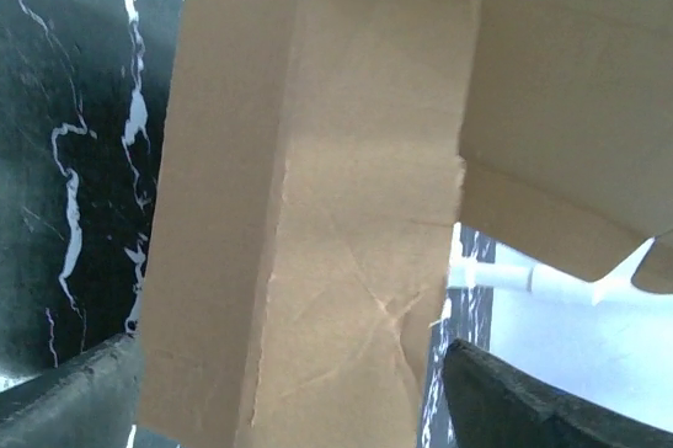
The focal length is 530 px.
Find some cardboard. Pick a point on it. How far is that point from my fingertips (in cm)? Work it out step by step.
Where the fingertips would meet: at (290, 345), depth: about 14.9 cm
Cardboard: at (310, 191), depth: about 17.4 cm
Forward = object depth - fingertip depth = 17.4 - 14.9 = 2.5 cm
Right of the fingertips: about 0.6 cm
Down from the fingertips: about -4.7 cm
Distance = sqrt(forward^2 + right^2 + down^2) = sqrt(2.5^2 + 0.6^2 + (-4.7)^2) = 5.4 cm
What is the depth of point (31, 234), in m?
0.228
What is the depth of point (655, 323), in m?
0.778
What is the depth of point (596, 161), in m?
0.283
